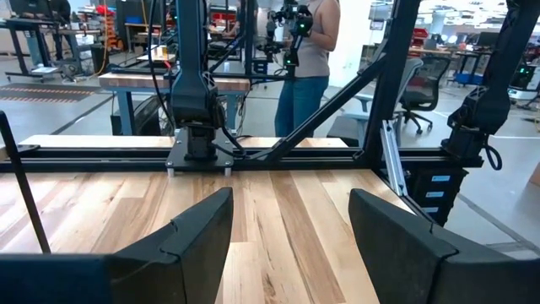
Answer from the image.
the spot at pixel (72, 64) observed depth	4.3 metres
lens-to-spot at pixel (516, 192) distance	2.3 metres
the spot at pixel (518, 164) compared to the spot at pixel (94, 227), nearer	the spot at pixel (94, 227)
